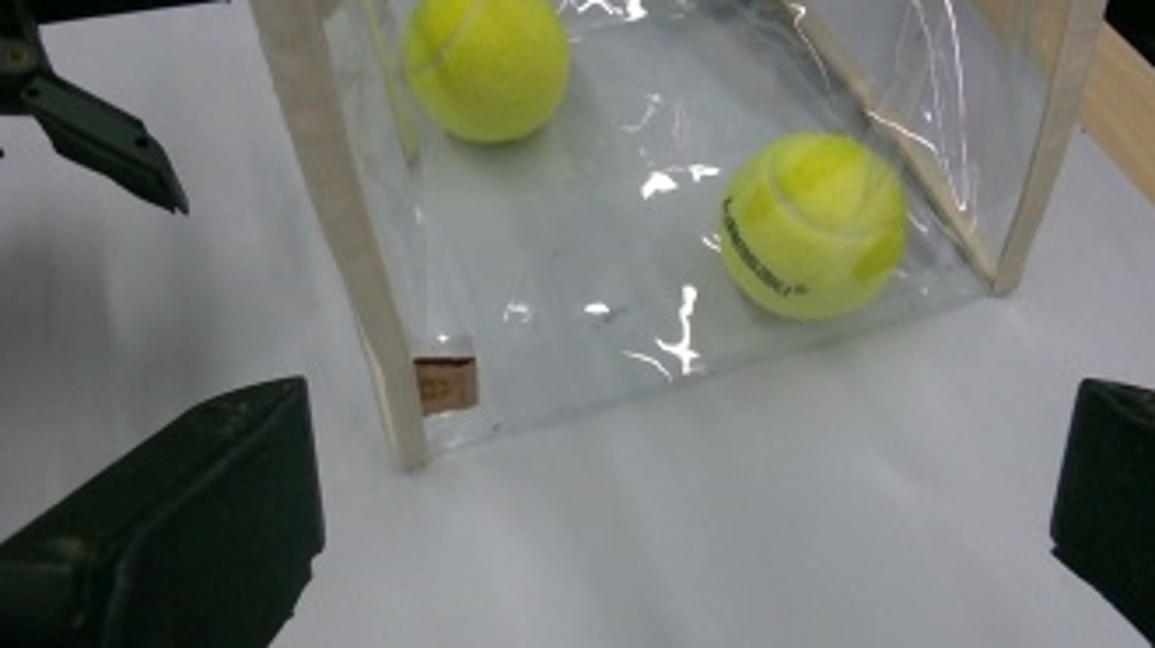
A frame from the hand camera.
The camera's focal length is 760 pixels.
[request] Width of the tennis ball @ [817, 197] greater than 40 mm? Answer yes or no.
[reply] yes
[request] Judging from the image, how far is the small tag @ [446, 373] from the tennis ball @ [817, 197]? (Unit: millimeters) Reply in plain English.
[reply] The distance of the small tag @ [446, 373] from the tennis ball @ [817, 197] is about 131 mm.
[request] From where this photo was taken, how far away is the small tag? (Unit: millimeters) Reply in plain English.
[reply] The camera sees the small tag at a depth of 218 mm.
